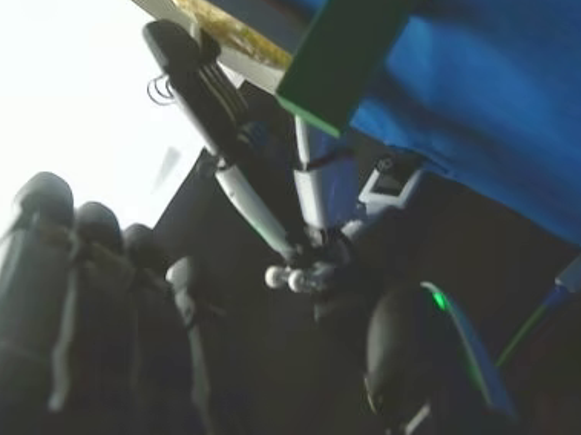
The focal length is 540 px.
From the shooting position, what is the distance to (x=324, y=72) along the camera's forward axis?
16.4cm

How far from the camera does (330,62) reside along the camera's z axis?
6.44 inches

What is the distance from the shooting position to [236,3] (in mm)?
231

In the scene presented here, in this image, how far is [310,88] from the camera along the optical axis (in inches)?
6.50
